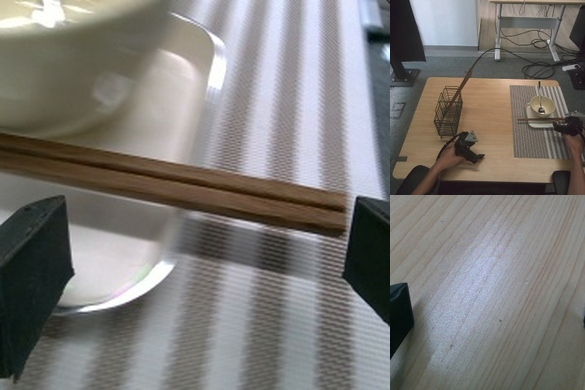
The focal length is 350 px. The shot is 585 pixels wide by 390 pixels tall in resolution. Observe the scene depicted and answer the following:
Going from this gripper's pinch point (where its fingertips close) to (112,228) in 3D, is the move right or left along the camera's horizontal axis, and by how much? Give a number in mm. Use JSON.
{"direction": "left", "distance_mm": 33}

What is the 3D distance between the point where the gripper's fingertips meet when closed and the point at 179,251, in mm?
21

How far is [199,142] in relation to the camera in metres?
0.150

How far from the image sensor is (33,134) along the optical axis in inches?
4.84

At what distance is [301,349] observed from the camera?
11.4cm

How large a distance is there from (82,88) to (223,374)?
9.7cm

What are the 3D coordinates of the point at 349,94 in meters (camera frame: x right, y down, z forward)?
(0.079, -0.051, 0.185)

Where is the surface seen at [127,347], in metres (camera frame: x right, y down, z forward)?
(-0.021, 0.047, 0.108)

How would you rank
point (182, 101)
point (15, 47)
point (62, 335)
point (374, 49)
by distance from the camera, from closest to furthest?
point (15, 47) < point (62, 335) < point (182, 101) < point (374, 49)

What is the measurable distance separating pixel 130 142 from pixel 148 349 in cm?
8.3

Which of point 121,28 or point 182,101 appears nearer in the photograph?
point 121,28

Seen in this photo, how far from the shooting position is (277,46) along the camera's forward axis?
203 millimetres

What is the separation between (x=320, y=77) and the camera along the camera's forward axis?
0.629ft

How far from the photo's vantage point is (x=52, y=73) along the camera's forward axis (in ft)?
0.313

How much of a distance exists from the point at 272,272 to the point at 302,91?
0.335 feet

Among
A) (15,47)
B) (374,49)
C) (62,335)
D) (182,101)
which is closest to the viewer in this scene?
(15,47)

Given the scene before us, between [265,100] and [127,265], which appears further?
[265,100]

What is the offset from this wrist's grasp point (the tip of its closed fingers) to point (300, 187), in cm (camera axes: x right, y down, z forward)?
(3.1, -1.1, 0.3)

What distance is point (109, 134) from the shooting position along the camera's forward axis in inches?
5.91

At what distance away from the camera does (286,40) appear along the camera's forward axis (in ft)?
0.682

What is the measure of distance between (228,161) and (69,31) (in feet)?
0.279

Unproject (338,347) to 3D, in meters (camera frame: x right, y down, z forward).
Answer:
(0.046, 0.049, 0.116)

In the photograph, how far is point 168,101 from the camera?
165 millimetres

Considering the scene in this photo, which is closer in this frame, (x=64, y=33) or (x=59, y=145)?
(x=64, y=33)

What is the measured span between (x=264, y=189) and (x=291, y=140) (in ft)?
0.181

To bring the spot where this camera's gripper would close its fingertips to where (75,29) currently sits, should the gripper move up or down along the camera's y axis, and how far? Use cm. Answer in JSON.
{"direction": "up", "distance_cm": 4.9}

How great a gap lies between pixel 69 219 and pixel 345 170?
11.7 centimetres
